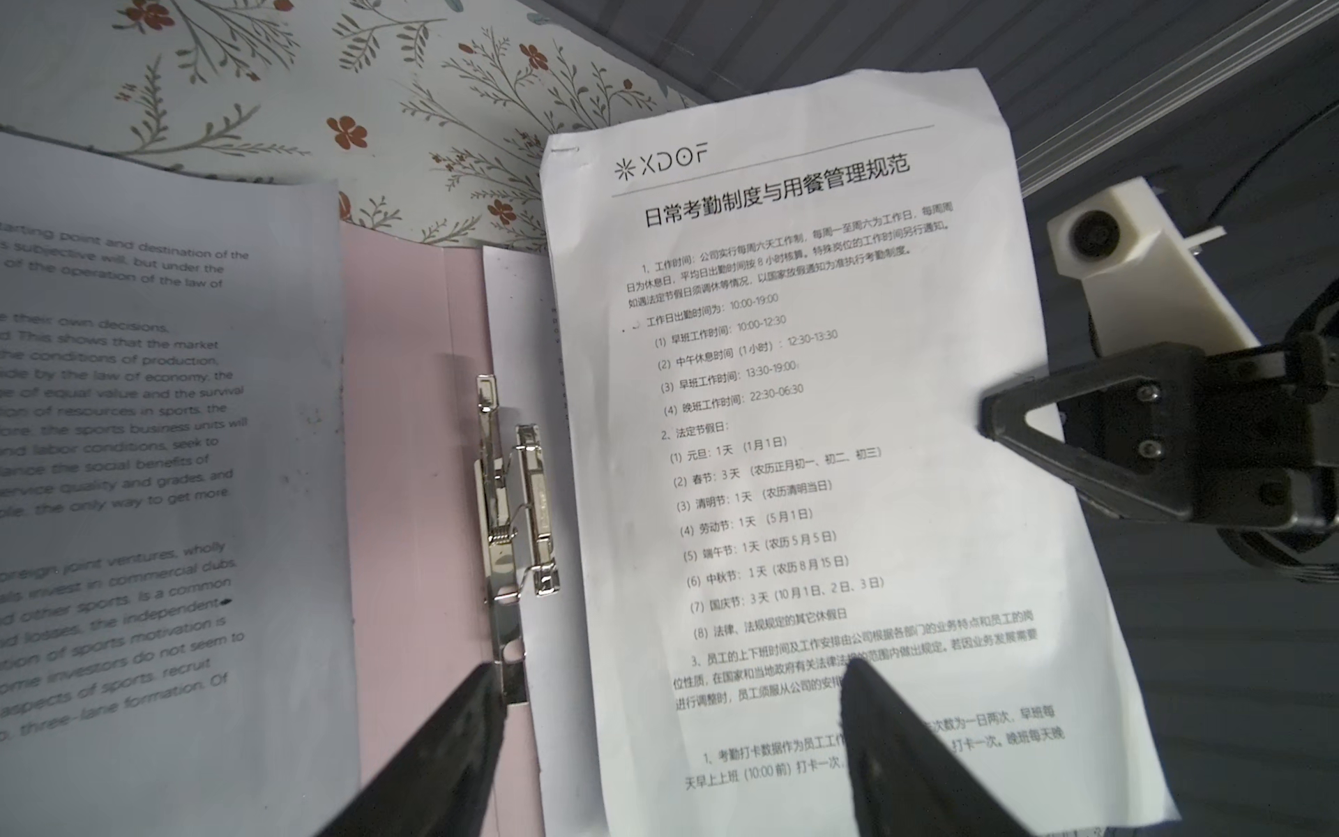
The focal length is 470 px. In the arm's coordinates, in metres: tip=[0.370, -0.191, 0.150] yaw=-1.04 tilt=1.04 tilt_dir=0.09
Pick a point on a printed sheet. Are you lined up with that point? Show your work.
Printed sheet: at (145, 471)
Where the gripper would land if it went straight down: (475, 670)
Offset right in the image ≈ -0.114 m
Offset up in the image ≈ 0.058 m
Image right, in the arm's axes = (cos(yaw), sin(yaw)) = (cos(-1.04), sin(-1.04)) = (0.506, -0.862)
Image up, in the arm's axes = (-sin(yaw), cos(yaw)) = (0.862, 0.506)
Move = offset right × image right + offset up × image up = -0.114 × (0.506, -0.862) + 0.058 × (0.862, 0.506) = (-0.008, 0.128) m
Target = tip + move = (0.370, -0.191) + (-0.008, 0.128) = (0.362, -0.063) m
Distance to move = √((-0.008)² + 0.128²) = 0.128 m
Lined up (within 0.02 m)? 0.128 ≥ 0.02, so no
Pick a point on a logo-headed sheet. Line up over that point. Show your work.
Logo-headed sheet: at (797, 434)
Where the gripper would land if it went straight down: (475, 670)
Offset right in the image ≈ 0.088 m
Offset up in the image ≈ 0.083 m
Image right, in the arm's axes = (cos(yaw), sin(yaw)) = (cos(-1.04), sin(-1.04)) = (0.506, -0.862)
Image up, in the arm's axes = (-sin(yaw), cos(yaw)) = (0.862, 0.506)
Move = offset right × image right + offset up × image up = 0.088 × (0.506, -0.862) + 0.083 × (0.862, 0.506) = (0.116, -0.034) m
Target = tip + move = (0.370, -0.191) + (0.116, -0.034) = (0.486, -0.225) m
Distance to move = √(0.116² + (-0.034)²) = 0.121 m
Lined up already (within 0.02 m)? 0.121 ≥ 0.02, so no
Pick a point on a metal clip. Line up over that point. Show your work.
Metal clip: at (508, 522)
Where the gripper would land if it went straight down: (475, 670)
Offset right in the image ≈ 0.001 m
Offset up in the image ≈ 0.055 m
Image right, in the arm's axes = (cos(yaw), sin(yaw)) = (cos(-1.04), sin(-1.04)) = (0.506, -0.862)
Image up, in the arm's axes = (-sin(yaw), cos(yaw)) = (0.862, 0.506)
Move = offset right × image right + offset up × image up = 0.001 × (0.506, -0.862) + 0.055 × (0.862, 0.506) = (0.048, 0.027) m
Target = tip + move = (0.370, -0.191) + (0.048, 0.027) = (0.418, -0.164) m
Distance to move = √(0.048² + 0.027²) = 0.055 m
Lined up already (within 0.02 m)? 0.055 ≥ 0.02, so no
